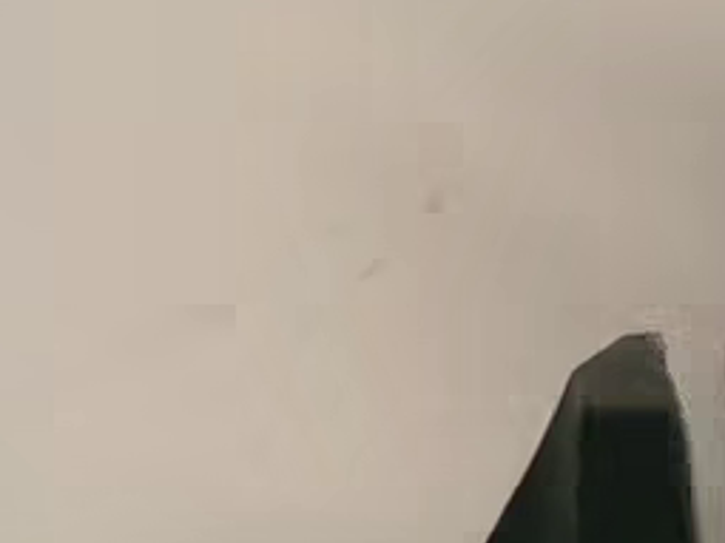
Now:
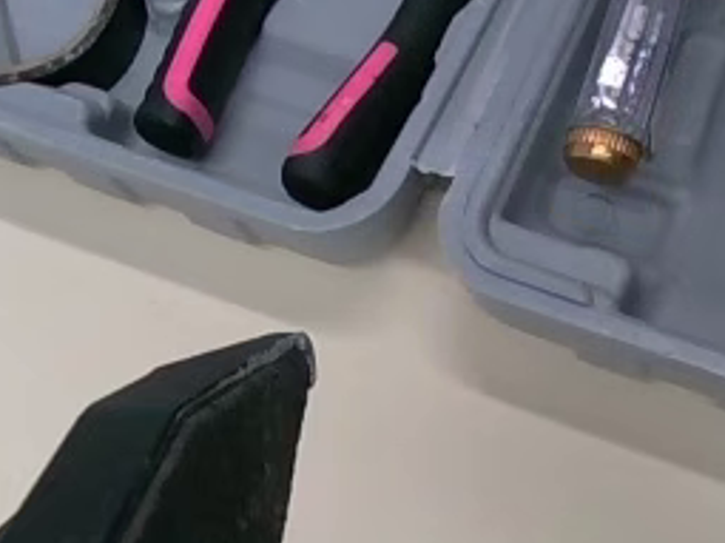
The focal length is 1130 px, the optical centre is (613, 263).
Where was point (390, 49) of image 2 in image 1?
out of view
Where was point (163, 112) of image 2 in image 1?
out of view
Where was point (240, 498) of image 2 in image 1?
on the gripper
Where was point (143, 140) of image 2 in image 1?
out of view
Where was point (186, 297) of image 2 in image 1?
out of view
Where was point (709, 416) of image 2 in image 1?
out of view
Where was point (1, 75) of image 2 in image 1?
out of view
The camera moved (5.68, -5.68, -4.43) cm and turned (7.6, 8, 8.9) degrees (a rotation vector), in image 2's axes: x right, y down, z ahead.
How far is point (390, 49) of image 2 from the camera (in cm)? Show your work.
In image 1: out of view, so can't triangulate
Depth by eye: about 20.4 cm
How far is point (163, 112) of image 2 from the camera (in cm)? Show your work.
In image 1: out of view, so can't triangulate
Depth by eye: about 19.9 cm
